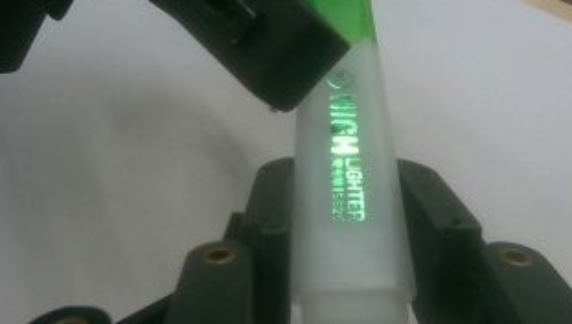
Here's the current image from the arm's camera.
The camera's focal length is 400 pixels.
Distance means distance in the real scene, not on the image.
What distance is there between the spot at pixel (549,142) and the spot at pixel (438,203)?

About 206 millimetres

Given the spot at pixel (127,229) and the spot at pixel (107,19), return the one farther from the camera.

The spot at pixel (107,19)

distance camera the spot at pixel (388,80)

About 275 millimetres

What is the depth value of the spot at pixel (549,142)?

About 234 millimetres

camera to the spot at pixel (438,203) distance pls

About 76 millimetres

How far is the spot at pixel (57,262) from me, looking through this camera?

About 176 millimetres

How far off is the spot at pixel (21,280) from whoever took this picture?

About 170 millimetres

